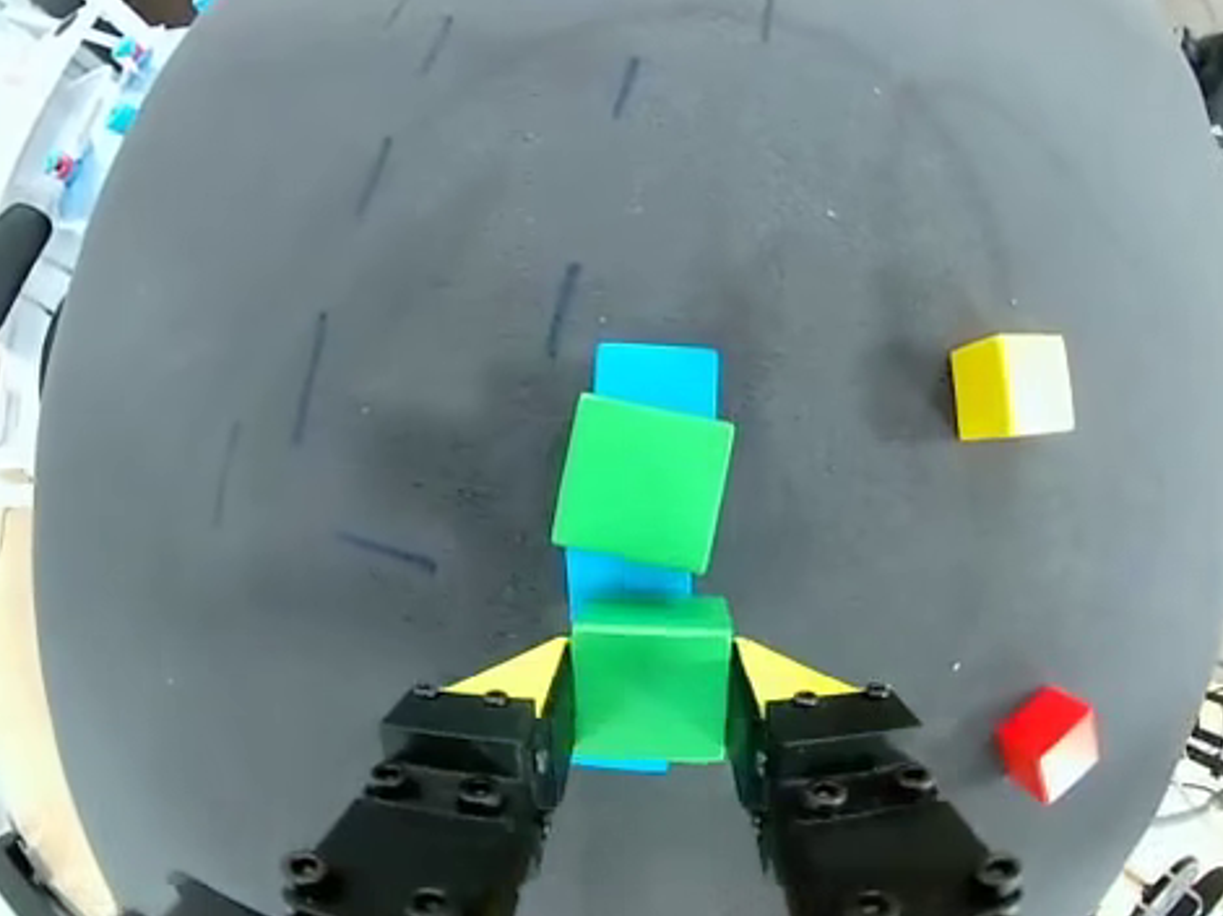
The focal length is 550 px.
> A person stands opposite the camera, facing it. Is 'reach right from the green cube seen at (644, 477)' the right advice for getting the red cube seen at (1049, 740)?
no
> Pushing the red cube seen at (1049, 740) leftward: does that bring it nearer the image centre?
yes
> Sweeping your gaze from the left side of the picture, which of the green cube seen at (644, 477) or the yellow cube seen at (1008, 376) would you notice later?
the yellow cube
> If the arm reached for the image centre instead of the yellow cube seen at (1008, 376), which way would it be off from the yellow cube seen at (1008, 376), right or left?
left
